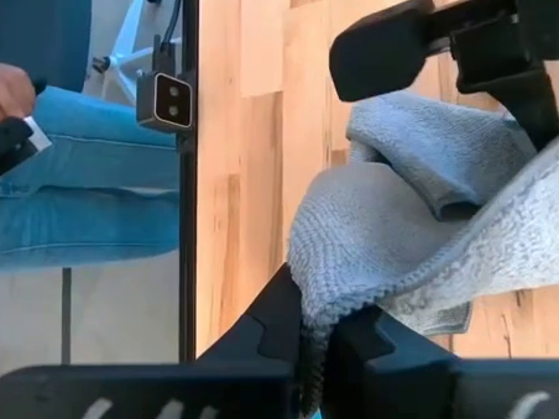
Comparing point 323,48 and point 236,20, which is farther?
point 236,20

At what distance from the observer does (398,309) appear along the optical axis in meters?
0.089

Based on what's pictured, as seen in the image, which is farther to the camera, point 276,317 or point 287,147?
point 287,147

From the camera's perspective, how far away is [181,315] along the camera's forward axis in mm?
391

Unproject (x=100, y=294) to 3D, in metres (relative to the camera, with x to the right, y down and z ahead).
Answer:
(-0.783, 0.374, 1.723)

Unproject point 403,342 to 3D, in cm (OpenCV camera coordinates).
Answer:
(2.0, 2.1, 6.4)

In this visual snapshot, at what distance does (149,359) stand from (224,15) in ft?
4.872

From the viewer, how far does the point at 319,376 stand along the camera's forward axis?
0.078 m

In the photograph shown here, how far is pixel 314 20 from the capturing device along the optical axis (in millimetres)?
331

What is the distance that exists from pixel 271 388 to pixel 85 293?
1984 mm

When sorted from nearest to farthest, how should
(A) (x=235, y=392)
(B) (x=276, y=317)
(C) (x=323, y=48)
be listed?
1. (A) (x=235, y=392)
2. (B) (x=276, y=317)
3. (C) (x=323, y=48)

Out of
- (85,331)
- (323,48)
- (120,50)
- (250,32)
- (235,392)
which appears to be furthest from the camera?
(85,331)

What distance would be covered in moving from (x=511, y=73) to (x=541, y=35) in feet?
0.046

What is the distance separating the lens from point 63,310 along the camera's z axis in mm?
1852

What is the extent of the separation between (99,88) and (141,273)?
794 millimetres

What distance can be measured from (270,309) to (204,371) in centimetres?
4.2

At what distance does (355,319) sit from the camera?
0.073 metres

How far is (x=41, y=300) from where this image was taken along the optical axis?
76.47 inches

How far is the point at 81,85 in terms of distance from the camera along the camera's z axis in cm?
117.2

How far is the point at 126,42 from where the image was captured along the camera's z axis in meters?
1.602

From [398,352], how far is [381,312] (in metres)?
0.015

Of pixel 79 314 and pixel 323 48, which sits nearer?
pixel 323 48

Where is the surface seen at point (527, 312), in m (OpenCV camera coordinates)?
(0.152, 0.063, 0.250)
